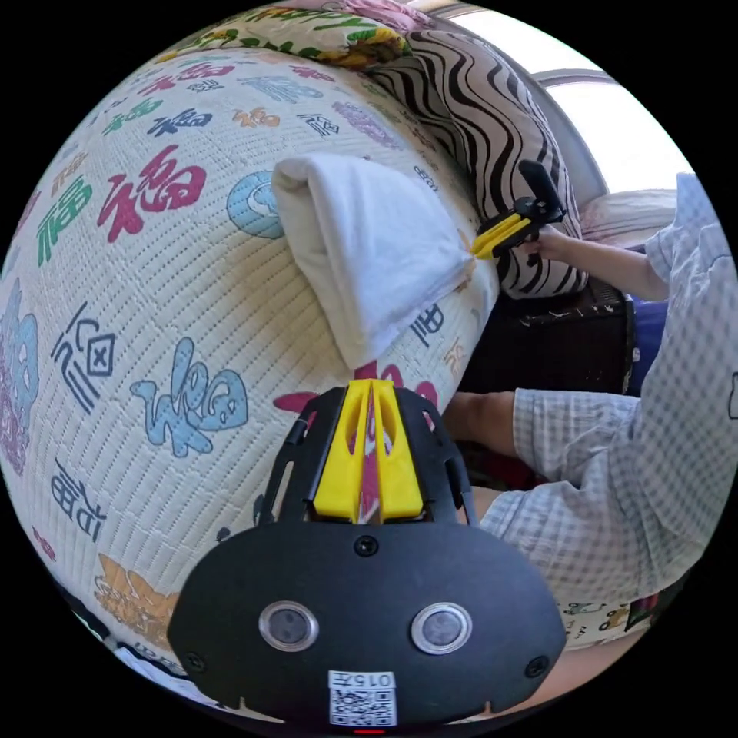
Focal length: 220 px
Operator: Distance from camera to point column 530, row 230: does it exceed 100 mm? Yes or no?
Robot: Yes.
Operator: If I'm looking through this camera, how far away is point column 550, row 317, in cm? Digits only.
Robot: 49.3
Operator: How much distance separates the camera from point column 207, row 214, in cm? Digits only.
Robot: 12.1
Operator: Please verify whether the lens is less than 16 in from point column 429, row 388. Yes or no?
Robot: Yes.
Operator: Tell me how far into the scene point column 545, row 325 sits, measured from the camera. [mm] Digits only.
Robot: 515
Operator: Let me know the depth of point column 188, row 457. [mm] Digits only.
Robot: 118
